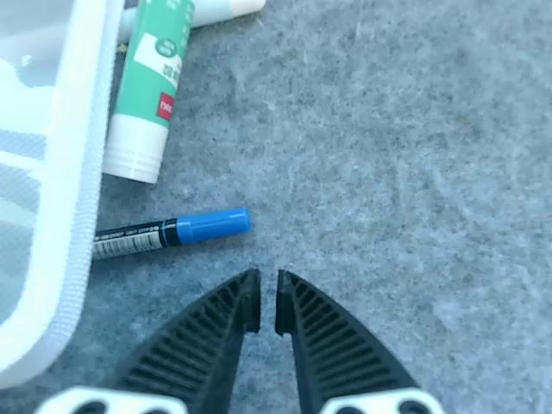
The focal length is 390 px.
How far away does the spot at (423, 284) sit from the point where this was shot? Round it.
5 inches
depth from camera for the spot at (423, 92)
Round it.
6 inches
What depth does the camera see the spot at (364, 50) at? Round it.
6 inches
camera to the spot at (532, 63) distance pls
Round it.
6 inches
